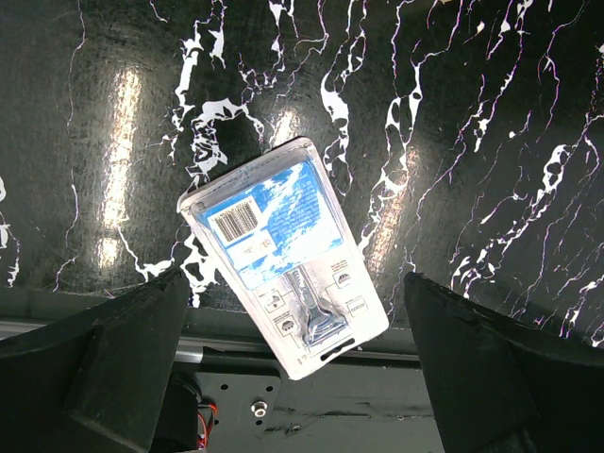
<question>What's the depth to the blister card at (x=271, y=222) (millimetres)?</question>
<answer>258 mm</answer>
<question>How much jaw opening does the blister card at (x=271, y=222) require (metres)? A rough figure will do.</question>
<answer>0.10 m</answer>
